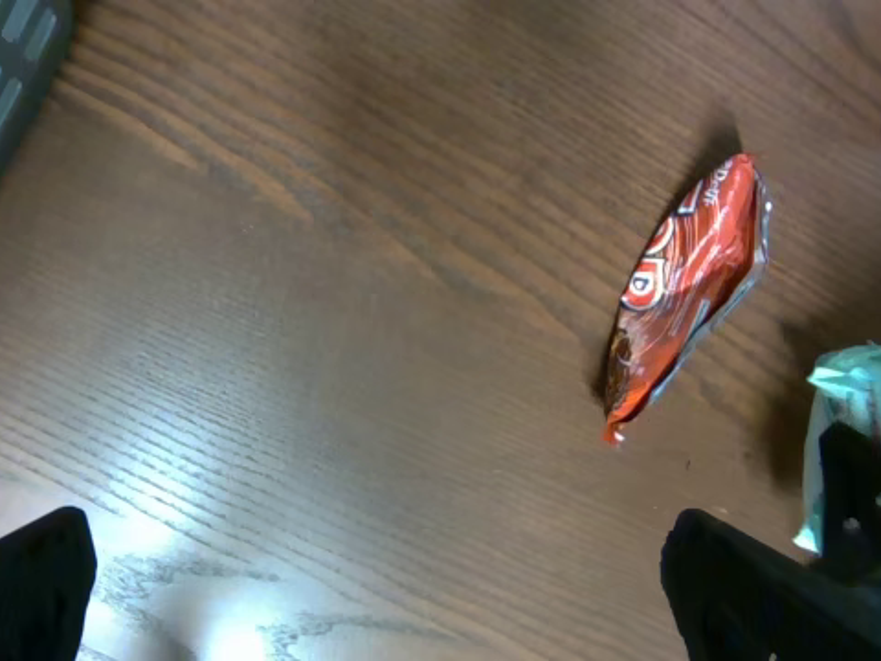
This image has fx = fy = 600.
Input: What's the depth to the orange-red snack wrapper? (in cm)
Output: 31.5 cm
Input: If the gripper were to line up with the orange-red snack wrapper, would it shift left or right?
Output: Right
